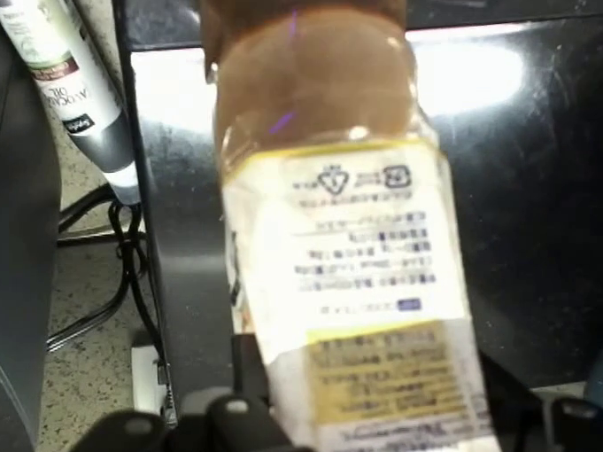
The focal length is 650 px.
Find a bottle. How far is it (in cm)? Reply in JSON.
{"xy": [83, 106], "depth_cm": 51.9}
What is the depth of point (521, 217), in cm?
33.9
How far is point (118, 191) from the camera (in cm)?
61.2
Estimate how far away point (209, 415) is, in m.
0.12
